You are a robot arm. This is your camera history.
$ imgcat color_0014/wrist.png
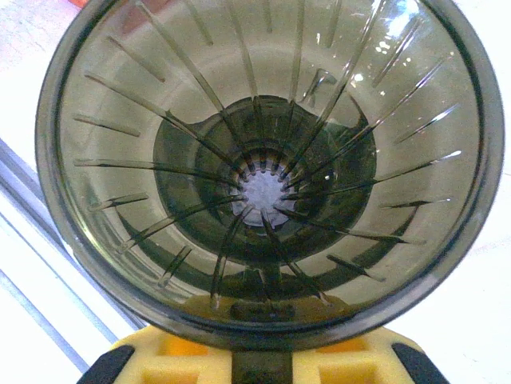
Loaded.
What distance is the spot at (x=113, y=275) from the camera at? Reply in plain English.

About 2.7 inches.

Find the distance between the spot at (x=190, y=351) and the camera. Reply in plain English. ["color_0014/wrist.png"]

The spot at (x=190, y=351) sits about 2.6 inches away.

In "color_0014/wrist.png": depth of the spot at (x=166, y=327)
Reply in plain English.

Somewhere near 2.5 inches.

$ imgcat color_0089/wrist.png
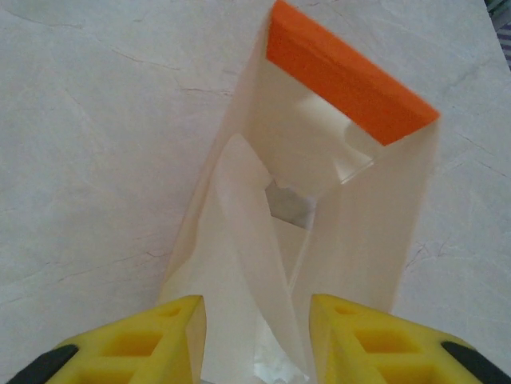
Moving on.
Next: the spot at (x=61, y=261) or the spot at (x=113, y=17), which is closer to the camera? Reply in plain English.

The spot at (x=61, y=261) is the nearer one.

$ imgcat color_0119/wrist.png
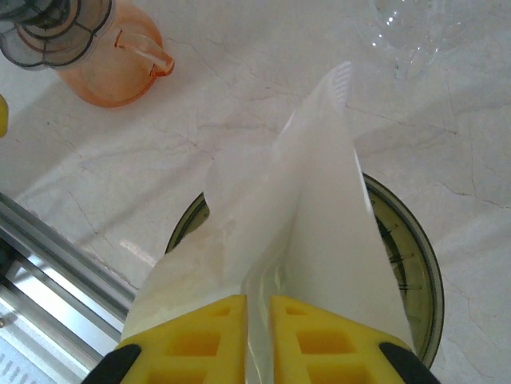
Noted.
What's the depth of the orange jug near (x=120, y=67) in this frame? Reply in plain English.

Estimated at 10.5 inches.

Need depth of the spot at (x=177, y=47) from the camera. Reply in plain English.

About 12.4 inches.

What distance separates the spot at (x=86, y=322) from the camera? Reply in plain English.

Somewhere near 12.2 inches.

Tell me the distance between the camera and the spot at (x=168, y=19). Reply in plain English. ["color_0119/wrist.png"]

12.5 inches from the camera.

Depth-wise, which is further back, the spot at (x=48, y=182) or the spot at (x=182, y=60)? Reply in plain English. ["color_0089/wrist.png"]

The spot at (x=182, y=60) is the more distant one.

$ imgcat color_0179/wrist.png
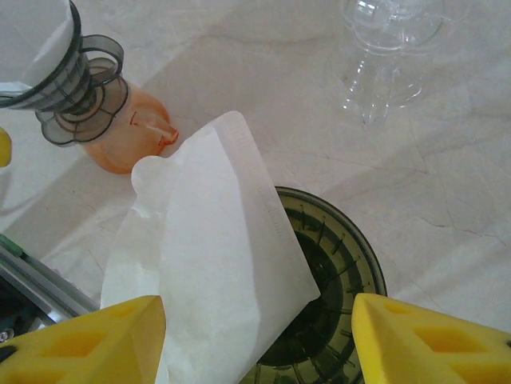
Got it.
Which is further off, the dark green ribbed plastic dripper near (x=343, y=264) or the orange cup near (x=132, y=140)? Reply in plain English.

The orange cup is further away.

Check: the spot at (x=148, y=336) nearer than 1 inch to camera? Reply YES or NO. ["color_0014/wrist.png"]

NO.

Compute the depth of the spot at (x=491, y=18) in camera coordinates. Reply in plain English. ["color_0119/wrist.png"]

I'd say 10.9 inches.

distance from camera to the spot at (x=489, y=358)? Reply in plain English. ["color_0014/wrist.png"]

Somewhere near 8.7 inches.

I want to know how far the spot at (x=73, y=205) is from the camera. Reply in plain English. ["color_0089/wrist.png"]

It's roughly 7.1 inches from the lens.

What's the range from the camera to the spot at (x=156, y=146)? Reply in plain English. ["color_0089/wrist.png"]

Roughly 7.7 inches from the viewpoint.

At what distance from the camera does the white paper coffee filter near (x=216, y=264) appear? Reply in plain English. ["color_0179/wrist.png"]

Roughly 5.1 inches.

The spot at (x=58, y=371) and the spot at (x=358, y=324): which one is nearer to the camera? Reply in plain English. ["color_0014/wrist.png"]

The spot at (x=358, y=324) sits closer.

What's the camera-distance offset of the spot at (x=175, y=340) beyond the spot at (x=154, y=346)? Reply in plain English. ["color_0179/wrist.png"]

About 1.5 inches further away.

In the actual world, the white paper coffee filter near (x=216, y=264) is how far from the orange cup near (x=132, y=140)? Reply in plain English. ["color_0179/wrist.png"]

9.2 inches

